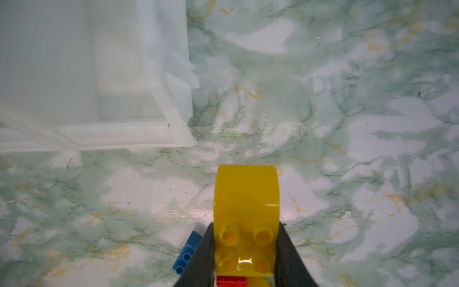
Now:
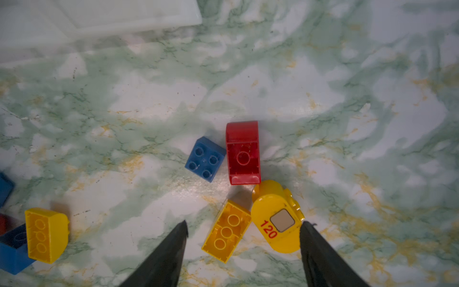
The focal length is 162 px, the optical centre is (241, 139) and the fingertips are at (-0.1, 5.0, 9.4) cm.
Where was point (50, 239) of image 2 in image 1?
out of view
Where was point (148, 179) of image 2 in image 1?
[134, 268]
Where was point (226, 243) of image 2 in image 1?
out of view
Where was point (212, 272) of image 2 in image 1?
out of view
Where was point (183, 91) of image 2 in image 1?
[175, 187]
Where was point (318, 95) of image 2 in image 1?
[303, 201]
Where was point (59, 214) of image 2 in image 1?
out of view
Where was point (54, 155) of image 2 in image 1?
[37, 239]
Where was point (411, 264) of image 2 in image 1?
out of view
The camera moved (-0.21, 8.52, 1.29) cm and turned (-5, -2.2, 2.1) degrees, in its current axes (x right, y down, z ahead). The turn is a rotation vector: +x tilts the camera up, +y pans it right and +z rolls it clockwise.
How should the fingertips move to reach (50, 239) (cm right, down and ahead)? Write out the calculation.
Match in image 1: out of view, so can't triangulate
Depth ≈ 19.3 cm
Right of the camera ≈ -23.0 cm
Down from the camera ≈ 11.2 cm
Offset = (right, down, depth) − fingertips = (-23.0, 11.2, 19.3) − (-0.1, 5.0, 9.4) = (-22.9, 6.2, 9.9) cm
If I closed now, would that point be between the fingertips? no
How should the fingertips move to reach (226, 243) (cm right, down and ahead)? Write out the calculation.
Match in image 1: out of view, so can't triangulate
Depth ≈ 17.5 cm
Right of the camera ≈ -1.6 cm
Down from the camera ≈ 10.6 cm
Offset = (right, down, depth) − fingertips = (-1.6, 10.6, 17.5) − (-0.1, 5.0, 9.4) = (-1.5, 5.6, 8.1) cm
If I closed now, would that point be between the fingertips? no
